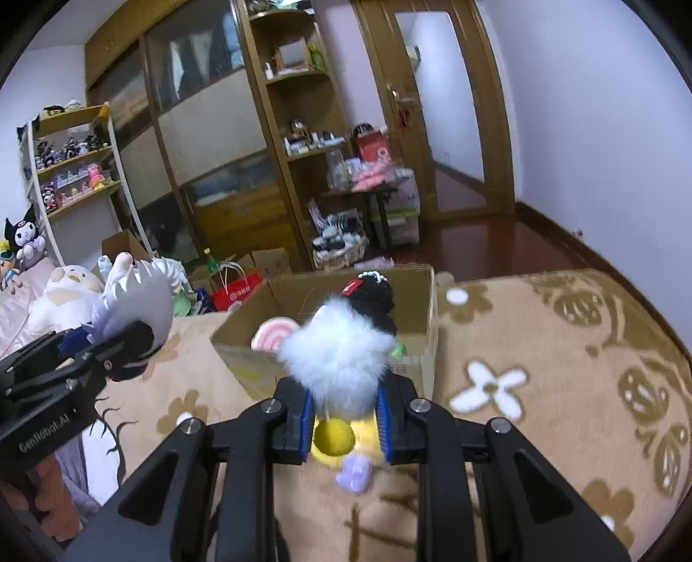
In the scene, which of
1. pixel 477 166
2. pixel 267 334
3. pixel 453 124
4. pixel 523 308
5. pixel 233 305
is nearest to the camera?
pixel 267 334

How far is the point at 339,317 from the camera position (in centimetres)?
9.8

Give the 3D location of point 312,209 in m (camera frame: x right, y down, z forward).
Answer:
(-0.182, -0.438, 1.466)

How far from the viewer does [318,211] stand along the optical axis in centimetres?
153.6

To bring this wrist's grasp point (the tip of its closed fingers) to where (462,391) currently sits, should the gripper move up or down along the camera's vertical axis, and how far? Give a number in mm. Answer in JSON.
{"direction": "down", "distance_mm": 82}

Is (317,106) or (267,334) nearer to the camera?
(267,334)

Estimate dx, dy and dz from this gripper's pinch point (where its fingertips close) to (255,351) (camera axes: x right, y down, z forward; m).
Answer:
(-0.091, 0.028, 0.124)

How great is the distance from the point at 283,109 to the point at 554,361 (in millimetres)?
1523

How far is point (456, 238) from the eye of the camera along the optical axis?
5.350 ft

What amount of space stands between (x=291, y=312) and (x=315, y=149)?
1052 mm

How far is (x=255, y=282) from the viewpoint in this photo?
1.06 m

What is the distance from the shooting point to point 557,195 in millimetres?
1188

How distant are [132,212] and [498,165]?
8.587 feet

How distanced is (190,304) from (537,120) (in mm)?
2173

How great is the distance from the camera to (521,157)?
1.48m

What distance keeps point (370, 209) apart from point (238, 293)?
932 millimetres

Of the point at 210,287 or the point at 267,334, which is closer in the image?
the point at 267,334

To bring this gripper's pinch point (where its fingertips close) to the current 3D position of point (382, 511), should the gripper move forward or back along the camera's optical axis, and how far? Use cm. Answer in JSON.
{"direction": "forward", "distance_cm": 4.7}

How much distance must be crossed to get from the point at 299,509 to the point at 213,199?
5.317 ft

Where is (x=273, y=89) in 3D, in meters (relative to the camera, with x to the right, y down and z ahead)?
(-0.365, -1.014, 1.060)

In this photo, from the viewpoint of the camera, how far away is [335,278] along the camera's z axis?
35.3 centimetres

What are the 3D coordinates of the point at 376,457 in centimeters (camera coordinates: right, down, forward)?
(2.8, 15.1, 20.1)

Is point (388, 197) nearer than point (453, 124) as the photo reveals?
Yes

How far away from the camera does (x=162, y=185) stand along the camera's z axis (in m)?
1.29

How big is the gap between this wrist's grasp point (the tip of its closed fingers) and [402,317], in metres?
0.23

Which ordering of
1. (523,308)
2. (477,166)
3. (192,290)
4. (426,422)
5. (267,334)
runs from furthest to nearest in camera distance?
(477,166) > (192,290) > (523,308) > (267,334) > (426,422)

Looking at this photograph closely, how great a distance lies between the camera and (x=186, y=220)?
139.7 centimetres
